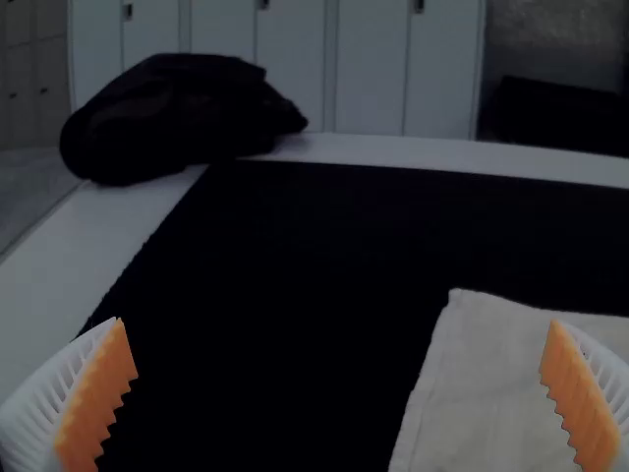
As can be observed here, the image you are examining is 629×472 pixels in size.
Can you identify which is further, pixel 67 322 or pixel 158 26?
pixel 158 26

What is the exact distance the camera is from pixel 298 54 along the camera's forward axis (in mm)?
3184

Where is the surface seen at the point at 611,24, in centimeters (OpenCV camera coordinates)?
(203.8, -168.1, 328.2)

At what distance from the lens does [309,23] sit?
121.55 inches

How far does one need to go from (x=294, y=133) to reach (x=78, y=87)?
2.96 meters

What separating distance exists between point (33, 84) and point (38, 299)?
3572mm

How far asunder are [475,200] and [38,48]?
3.60 m

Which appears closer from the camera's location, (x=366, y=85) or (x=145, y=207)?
(x=145, y=207)

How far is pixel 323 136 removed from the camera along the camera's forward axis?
106.7 cm

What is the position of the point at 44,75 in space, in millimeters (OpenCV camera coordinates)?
(-2174, -1242, 3176)

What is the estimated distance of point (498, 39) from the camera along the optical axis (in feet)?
11.27

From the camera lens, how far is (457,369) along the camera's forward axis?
420 millimetres

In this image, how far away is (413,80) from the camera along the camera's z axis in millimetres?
3232

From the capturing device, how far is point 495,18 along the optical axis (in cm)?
336.6

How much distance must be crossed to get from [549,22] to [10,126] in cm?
414.5

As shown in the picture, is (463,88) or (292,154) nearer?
(292,154)

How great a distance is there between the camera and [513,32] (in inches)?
134.28

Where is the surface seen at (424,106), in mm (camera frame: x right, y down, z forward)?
(514, -882, 3316)

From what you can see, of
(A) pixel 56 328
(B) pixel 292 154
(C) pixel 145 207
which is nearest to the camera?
(A) pixel 56 328

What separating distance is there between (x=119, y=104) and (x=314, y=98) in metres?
2.67

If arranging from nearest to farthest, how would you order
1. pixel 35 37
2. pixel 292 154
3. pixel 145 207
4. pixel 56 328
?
pixel 56 328 < pixel 145 207 < pixel 292 154 < pixel 35 37

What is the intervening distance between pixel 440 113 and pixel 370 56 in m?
0.58

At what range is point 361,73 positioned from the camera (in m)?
3.23
